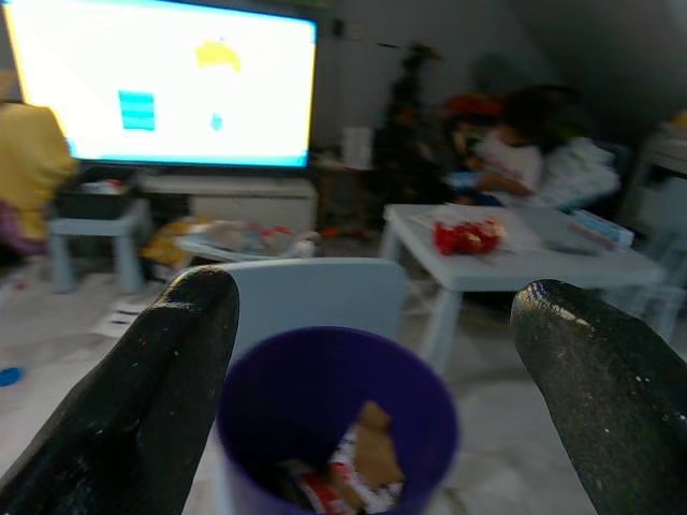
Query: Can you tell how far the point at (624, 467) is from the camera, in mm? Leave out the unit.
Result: 66
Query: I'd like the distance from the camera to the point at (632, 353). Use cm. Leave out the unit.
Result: 6.8
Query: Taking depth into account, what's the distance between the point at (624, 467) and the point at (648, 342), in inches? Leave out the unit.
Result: 0.8
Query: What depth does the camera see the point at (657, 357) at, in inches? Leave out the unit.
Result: 2.6
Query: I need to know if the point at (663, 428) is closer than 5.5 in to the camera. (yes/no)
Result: yes
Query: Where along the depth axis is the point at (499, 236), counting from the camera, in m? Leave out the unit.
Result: 1.152
